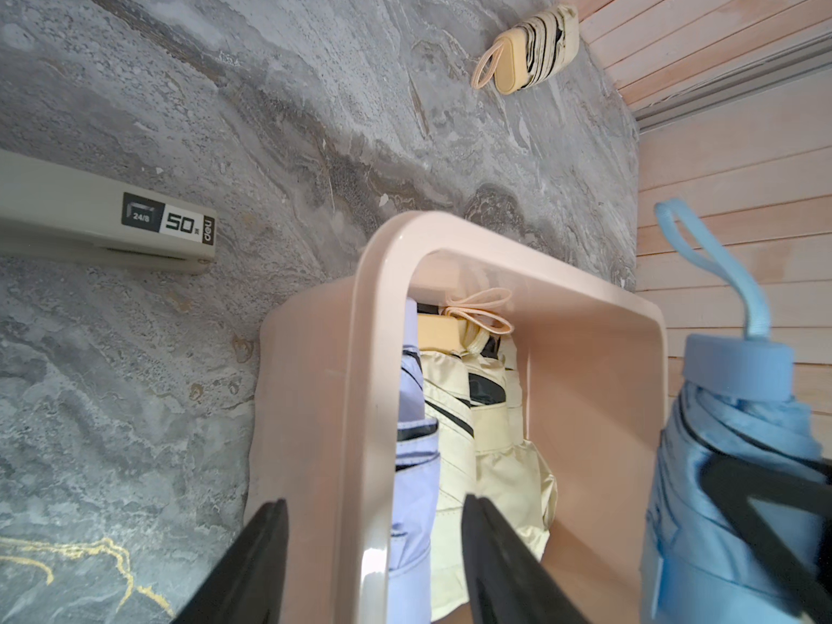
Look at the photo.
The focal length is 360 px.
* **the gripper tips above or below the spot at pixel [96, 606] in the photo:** Above.
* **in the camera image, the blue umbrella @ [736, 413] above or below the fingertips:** Above.
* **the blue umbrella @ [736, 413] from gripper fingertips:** 16.0 cm.
